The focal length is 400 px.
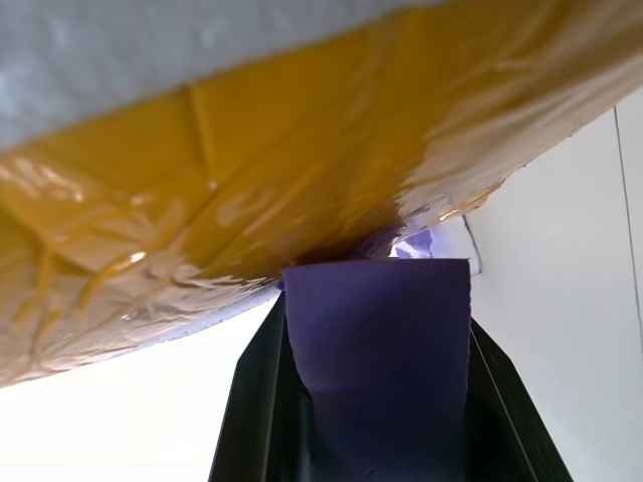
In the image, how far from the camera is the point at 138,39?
0.111 feet

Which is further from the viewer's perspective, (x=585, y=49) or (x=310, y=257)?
(x=310, y=257)

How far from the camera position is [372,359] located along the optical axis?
0.06 m

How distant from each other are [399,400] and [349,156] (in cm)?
4.0

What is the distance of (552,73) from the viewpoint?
1.97 inches

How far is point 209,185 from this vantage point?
45 mm

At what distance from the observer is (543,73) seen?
49 mm

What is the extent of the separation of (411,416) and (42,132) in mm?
62

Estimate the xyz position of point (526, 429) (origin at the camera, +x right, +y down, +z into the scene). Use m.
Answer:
(0.032, 0.029, 0.061)

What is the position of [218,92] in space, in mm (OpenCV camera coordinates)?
(-9, -13, 35)

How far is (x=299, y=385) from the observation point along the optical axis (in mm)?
66

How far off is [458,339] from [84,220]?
0.06 m

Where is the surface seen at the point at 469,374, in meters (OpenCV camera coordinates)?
(0.025, 0.022, 0.067)

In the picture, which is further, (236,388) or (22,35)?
(236,388)

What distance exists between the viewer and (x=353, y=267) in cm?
6.2

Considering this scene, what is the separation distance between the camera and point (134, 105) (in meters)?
0.03

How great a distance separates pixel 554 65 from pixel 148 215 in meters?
0.05

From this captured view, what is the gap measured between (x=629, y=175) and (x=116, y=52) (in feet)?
1.11

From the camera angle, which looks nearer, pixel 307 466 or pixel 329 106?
pixel 329 106

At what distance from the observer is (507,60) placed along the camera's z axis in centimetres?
4.4

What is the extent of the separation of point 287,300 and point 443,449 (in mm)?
35
